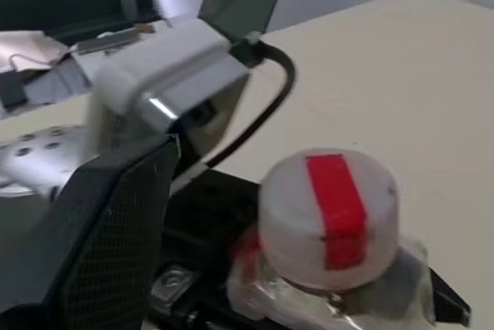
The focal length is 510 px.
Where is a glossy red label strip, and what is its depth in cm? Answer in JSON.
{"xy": [340, 204], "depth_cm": 12.4}
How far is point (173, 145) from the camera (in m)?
0.100
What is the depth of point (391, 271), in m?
0.136
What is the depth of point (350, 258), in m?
0.122
